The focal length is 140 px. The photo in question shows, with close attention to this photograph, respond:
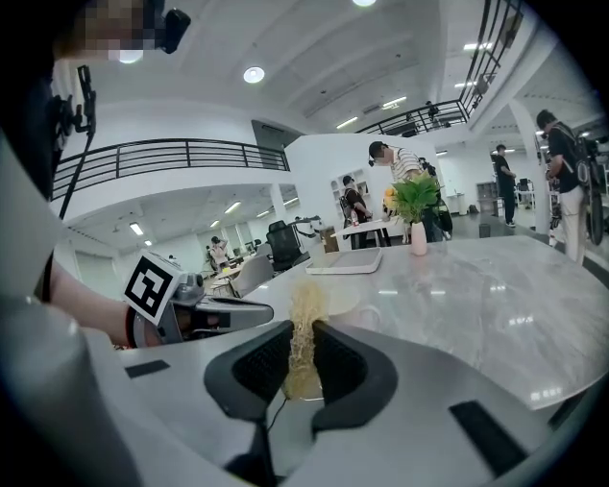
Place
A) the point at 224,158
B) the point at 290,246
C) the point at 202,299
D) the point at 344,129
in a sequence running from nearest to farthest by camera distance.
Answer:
the point at 202,299 → the point at 290,246 → the point at 224,158 → the point at 344,129

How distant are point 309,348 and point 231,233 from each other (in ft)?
19.008

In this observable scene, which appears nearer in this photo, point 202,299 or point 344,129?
point 202,299

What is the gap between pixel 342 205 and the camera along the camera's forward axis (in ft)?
9.033

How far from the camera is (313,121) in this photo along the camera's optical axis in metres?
5.087

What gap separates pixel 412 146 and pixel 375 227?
114.74 inches

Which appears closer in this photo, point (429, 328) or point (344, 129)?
point (429, 328)

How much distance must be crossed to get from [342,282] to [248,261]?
996 millimetres

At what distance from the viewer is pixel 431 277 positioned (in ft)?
1.046

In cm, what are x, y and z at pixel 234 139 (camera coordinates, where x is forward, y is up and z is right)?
(321.5, 278.4, -185.4)

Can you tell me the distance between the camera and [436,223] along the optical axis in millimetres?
1174

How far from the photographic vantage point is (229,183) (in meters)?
2.933

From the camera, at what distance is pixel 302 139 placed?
379.1 centimetres

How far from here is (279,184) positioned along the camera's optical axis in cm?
398.5

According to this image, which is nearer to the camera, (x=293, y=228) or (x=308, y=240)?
(x=293, y=228)

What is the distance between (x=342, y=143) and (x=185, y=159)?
3.637m

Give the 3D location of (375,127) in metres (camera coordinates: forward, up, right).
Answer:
(3.796, 3.850, 2.310)

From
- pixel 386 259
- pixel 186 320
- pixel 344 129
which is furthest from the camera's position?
pixel 344 129

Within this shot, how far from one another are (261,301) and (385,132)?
5.584 m

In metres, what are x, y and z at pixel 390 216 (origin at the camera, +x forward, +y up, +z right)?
(1.441, 0.298, 0.936)

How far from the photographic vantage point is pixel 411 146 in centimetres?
251.4

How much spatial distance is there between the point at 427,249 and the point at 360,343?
0.638m

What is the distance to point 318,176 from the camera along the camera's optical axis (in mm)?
3792
